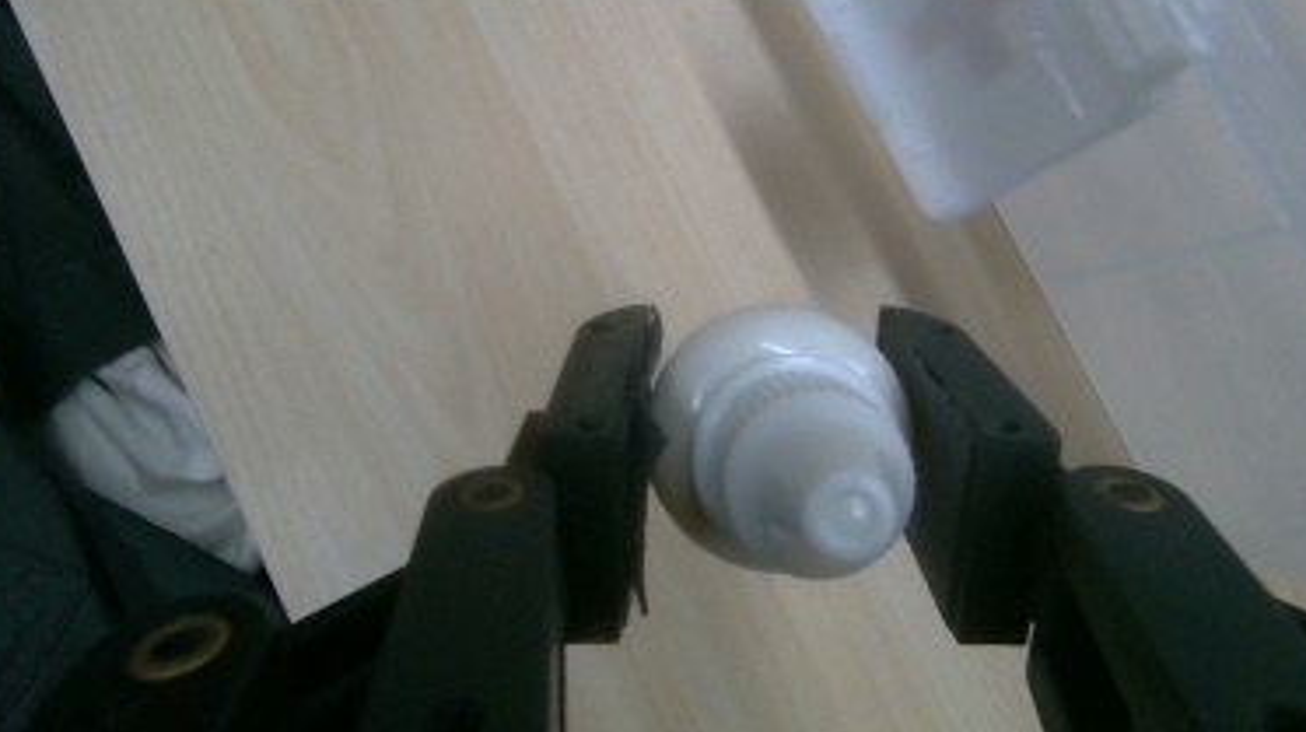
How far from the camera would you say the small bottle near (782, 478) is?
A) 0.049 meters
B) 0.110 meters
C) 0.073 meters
C) 0.073 meters
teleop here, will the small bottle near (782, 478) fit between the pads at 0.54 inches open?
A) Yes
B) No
B) No
